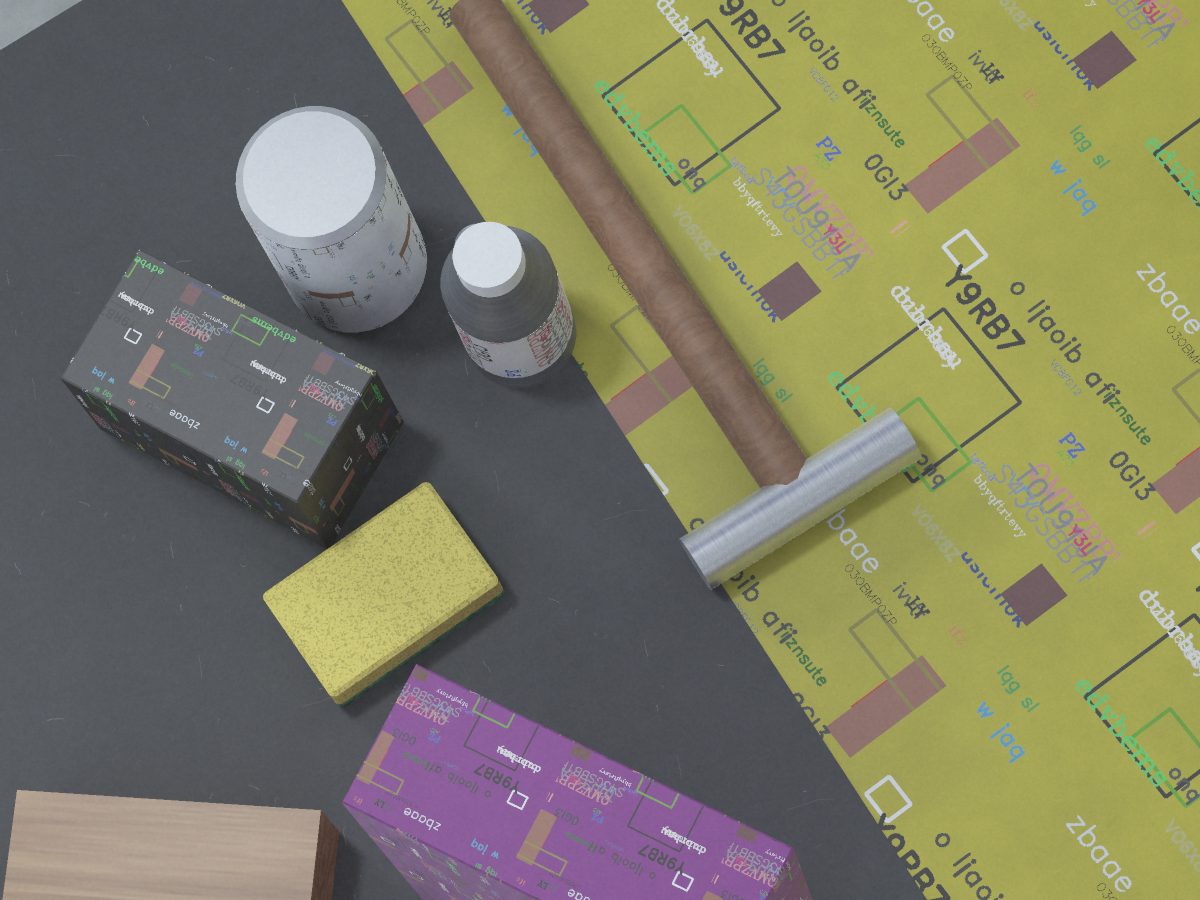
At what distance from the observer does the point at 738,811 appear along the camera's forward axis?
180.7 centimetres

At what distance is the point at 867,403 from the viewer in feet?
6.087

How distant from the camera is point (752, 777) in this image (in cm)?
181.1

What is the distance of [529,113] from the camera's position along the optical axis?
1.889 metres

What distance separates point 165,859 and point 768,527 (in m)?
0.299

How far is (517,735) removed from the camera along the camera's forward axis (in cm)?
160.6

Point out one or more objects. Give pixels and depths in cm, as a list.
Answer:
- sponge (384, 594): 182.9 cm
- bottle (508, 305): 179.3 cm

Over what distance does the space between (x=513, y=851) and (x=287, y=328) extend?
1.052ft

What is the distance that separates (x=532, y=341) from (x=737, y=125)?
158 millimetres

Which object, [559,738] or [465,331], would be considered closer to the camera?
[559,738]

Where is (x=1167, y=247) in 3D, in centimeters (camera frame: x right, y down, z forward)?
(25.5, -9.1, 186.0)

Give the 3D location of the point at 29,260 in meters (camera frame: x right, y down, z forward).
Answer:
(-0.265, -0.088, 1.922)

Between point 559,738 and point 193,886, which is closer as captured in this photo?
point 559,738

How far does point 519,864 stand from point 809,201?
42.1 centimetres

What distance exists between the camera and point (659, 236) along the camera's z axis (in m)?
1.875

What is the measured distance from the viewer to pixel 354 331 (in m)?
1.886

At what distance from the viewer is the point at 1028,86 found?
1.890 m
